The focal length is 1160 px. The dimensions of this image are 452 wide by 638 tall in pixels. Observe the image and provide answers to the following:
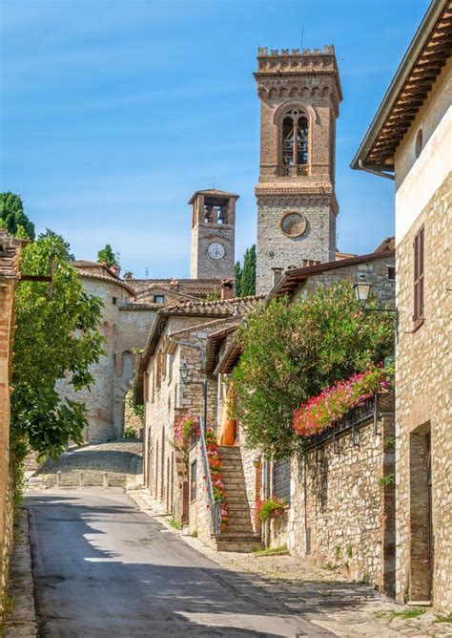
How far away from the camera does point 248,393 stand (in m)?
23.8

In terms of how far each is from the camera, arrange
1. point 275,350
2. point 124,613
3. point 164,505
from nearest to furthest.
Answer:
1. point 124,613
2. point 275,350
3. point 164,505

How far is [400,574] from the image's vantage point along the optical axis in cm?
1576

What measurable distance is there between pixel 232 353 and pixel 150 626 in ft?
55.9

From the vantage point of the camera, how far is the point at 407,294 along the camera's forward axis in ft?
52.7

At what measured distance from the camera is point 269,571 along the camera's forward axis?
20938 mm

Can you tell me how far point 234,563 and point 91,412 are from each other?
5321 centimetres

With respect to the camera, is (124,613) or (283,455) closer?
(124,613)

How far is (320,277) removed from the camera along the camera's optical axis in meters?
26.0

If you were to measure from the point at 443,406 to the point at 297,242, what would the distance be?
63076 mm

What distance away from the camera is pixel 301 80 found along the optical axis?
260 ft

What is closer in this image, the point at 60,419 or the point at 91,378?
the point at 60,419

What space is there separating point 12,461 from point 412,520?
8.62 meters

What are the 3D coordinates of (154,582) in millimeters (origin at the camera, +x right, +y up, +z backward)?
(-1154, -4268, -18797)

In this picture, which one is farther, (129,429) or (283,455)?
(129,429)

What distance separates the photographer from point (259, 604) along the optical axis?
16094 mm

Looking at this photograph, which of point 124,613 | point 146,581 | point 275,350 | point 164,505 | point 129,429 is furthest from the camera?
point 129,429

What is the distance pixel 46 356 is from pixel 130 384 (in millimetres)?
56438

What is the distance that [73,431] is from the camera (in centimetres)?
1944

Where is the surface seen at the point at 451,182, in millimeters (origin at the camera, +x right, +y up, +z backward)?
(2677, 1613, -13734)

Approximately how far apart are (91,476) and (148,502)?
10.6m

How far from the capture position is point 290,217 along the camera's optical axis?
7675cm

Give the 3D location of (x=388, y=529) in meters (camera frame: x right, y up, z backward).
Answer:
(2.41, -3.12, -17.14)
